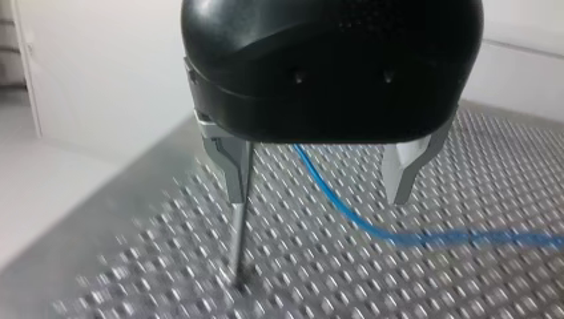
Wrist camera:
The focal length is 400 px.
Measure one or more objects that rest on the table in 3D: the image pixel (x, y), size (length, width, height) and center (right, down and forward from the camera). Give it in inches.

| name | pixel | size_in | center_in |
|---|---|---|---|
| thin metal rod | [237, 251] | [0.4, 0.2, 2.3] | [-1.1, 2.1, 9.8] |

